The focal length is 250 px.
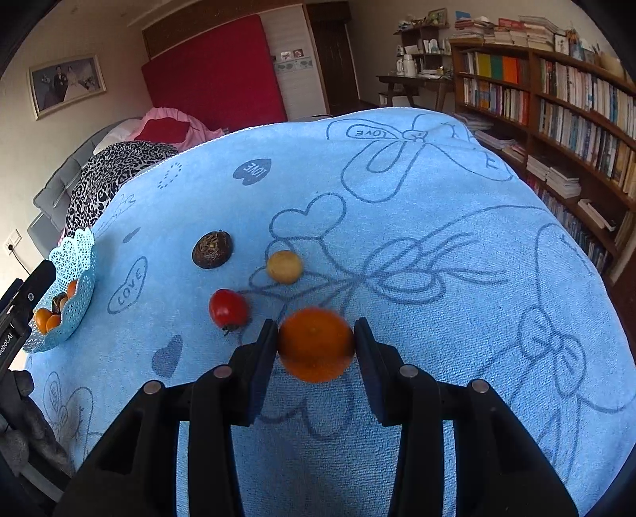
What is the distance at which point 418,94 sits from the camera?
2325 mm

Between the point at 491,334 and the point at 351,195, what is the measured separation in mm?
180

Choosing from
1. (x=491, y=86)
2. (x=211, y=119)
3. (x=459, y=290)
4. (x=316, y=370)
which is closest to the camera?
(x=316, y=370)

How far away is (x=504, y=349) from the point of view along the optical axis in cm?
11.1

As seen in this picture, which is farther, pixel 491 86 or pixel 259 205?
pixel 491 86

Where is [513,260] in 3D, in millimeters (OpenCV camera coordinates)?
(160, -1, 151)

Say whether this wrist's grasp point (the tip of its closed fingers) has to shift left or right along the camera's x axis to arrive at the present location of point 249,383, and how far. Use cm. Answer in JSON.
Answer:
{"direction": "left", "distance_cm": 2.3}

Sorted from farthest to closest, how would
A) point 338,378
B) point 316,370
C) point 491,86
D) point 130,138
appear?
point 130,138 → point 491,86 → point 338,378 → point 316,370

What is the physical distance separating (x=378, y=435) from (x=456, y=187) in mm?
242

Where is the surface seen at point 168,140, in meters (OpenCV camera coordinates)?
(-1.132, -0.940, 1.461)

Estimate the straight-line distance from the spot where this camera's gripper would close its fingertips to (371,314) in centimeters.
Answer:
4.2

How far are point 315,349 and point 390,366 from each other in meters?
0.038

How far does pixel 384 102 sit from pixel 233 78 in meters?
2.039

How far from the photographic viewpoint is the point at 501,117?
1.042 meters

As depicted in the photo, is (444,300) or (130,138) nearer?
(444,300)

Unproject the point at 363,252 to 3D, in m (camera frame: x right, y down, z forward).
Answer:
(0.037, -0.008, 0.189)

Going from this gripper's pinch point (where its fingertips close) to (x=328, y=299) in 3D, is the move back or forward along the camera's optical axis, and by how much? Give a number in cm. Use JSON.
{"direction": "forward", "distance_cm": 3.8}

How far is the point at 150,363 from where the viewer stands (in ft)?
0.501

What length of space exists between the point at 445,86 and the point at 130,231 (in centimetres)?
215.5

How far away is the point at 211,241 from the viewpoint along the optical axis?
8.19 inches

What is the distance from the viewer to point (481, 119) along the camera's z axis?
130.9cm

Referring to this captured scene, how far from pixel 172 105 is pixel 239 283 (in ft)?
12.267

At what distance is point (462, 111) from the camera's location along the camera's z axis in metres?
1.415

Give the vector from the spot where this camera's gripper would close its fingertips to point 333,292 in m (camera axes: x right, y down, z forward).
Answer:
(0.011, -0.016, 0.040)

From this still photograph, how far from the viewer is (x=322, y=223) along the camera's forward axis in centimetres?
22.0

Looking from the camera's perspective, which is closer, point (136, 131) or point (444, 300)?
point (444, 300)

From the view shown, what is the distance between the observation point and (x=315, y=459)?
9.8cm
